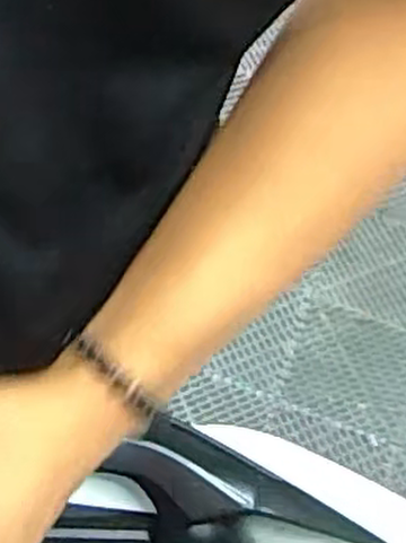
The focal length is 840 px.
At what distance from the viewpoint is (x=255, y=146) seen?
1.131ft

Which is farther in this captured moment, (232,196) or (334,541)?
(334,541)

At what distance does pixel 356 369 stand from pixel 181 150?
107.9cm

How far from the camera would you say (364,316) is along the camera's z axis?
144.1 centimetres

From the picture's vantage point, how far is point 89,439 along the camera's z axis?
344 mm

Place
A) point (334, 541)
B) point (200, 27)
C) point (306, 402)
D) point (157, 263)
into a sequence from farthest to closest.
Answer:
point (306, 402) > point (334, 541) > point (157, 263) > point (200, 27)

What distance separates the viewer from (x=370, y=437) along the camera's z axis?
4.434 ft

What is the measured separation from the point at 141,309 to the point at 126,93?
0.288ft

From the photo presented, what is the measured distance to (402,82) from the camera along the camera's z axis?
32.3 centimetres

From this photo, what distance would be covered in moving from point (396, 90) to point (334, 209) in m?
0.050

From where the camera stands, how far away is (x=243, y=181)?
1.124 feet

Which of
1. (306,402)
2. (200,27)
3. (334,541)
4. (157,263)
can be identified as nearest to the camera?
(200,27)

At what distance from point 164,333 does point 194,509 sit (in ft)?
0.492

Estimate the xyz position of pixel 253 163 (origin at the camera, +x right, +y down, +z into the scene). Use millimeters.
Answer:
(19, -43, 343)

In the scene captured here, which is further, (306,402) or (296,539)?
(306,402)

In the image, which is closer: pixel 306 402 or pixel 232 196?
pixel 232 196

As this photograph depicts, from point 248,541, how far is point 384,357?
0.959 metres

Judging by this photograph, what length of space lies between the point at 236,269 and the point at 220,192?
3.2cm

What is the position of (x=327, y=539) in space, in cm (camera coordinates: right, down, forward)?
(7.0, 15.3, 48.9)

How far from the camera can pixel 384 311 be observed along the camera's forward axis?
144.9 centimetres

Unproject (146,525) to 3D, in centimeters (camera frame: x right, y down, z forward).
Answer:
(-3.2, 14.0, 45.9)

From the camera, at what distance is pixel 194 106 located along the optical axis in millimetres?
361

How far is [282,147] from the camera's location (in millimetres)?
339
